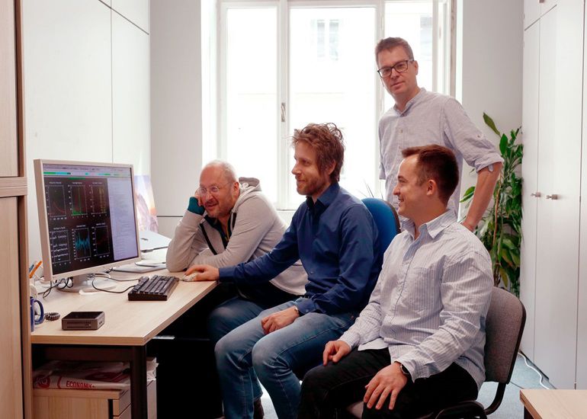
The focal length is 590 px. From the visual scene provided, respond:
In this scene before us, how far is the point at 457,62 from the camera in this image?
4383 mm

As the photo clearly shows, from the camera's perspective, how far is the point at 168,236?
4496mm

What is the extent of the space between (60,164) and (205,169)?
748mm

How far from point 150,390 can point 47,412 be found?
35cm

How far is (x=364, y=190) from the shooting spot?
473 cm

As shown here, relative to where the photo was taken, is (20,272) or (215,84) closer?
(20,272)

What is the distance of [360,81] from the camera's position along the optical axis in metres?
4.74

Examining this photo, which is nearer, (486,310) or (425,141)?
(486,310)

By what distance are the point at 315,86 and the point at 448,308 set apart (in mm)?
3374

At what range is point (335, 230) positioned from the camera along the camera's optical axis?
7.29 ft

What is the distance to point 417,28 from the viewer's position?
4.70 m

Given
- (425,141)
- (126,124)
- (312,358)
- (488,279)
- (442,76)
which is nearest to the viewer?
(488,279)

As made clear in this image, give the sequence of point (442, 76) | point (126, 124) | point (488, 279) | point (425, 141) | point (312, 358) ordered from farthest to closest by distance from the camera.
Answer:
1. point (442, 76)
2. point (126, 124)
3. point (425, 141)
4. point (312, 358)
5. point (488, 279)

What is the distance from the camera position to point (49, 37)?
2.87 metres

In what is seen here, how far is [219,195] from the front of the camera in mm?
2721

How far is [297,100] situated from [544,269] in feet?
7.58

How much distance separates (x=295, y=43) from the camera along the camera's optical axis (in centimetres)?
475

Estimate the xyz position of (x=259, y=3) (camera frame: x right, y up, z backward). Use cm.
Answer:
(-27, 164, -472)

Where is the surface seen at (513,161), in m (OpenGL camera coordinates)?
(1.47, 0.32, -3.97)

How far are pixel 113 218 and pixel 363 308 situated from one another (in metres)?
1.08

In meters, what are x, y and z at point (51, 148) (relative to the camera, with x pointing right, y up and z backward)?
(-1.18, 0.30, -2.90)

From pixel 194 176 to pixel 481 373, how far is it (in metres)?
3.10

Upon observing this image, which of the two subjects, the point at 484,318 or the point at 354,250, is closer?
the point at 484,318
